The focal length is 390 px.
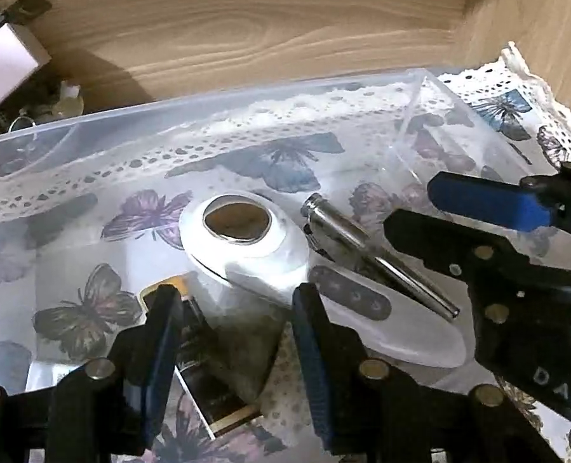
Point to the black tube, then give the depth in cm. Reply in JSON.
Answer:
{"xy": [204, 370], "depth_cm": 15.4}

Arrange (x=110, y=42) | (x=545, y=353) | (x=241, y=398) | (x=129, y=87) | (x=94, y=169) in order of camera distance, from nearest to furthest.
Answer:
(x=545, y=353) → (x=241, y=398) → (x=94, y=169) → (x=110, y=42) → (x=129, y=87)

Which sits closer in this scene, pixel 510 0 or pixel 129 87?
pixel 129 87

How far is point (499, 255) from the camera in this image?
0.11 m

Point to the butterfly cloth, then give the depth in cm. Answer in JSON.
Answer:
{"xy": [550, 130], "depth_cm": 31.8}

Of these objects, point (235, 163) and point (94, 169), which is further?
point (235, 163)

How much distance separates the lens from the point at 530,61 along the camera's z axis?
0.32 metres

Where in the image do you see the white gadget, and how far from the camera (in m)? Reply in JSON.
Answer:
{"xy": [245, 241], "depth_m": 0.166}

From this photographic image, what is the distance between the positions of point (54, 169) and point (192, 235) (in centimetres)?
9.3

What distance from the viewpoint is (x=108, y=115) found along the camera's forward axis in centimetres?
16.3

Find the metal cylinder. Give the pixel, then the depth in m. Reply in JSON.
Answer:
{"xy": [373, 250], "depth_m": 0.205}

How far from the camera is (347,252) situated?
209mm

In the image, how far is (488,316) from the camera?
3.70 inches

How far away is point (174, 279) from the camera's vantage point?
18.2cm

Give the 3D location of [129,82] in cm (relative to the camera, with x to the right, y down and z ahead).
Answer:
(-12.2, -11.7, 27.3)

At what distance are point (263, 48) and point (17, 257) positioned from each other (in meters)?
0.25

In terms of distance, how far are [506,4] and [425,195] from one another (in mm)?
262

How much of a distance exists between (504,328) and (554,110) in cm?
32.7

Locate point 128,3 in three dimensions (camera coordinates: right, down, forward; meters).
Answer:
(-0.109, -0.162, 0.226)

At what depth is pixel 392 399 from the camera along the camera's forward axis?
0.07 m

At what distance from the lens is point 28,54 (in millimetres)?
161
